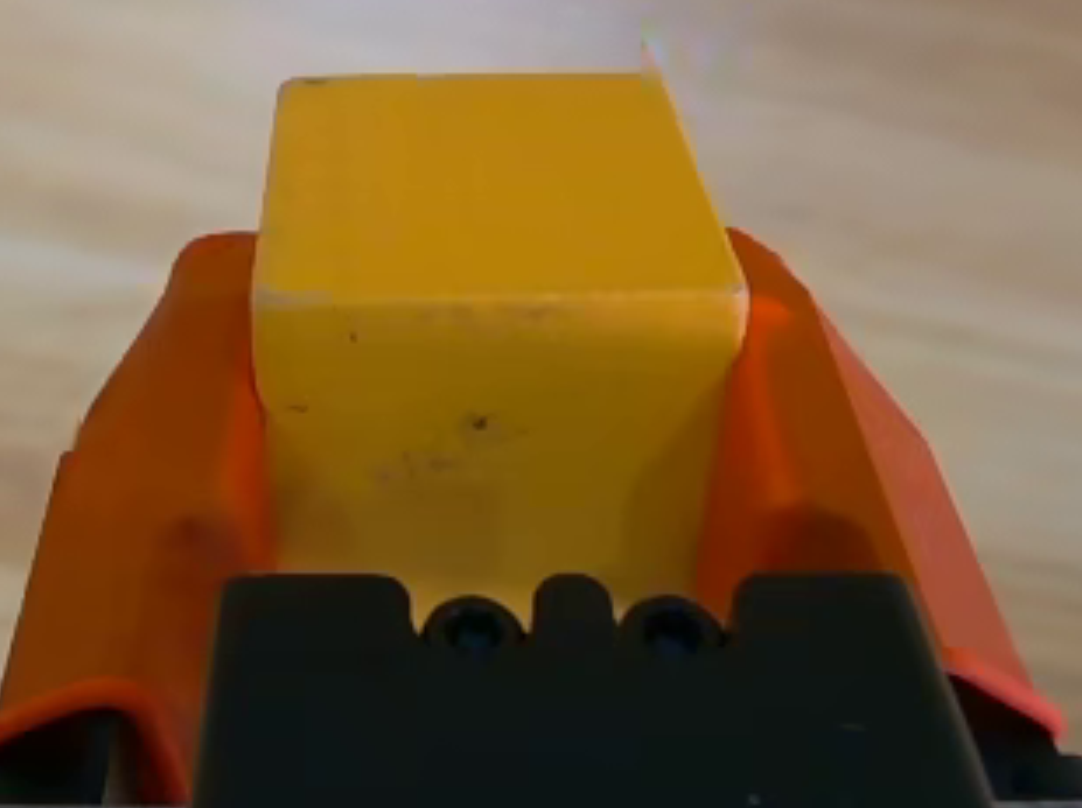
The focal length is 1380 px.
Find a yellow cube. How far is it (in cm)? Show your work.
Location: (498, 285)
Edges: (257, 342), (740, 342)
Size in pixels = 740 - 257 = 483 px
Physical size ~ 4.2 cm
Depth = focal length * physical size / size in pixels = 1380 * 4.2 / 483 = 12.0 cm
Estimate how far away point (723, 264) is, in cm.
12.1
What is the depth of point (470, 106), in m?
0.141
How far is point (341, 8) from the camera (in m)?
0.262
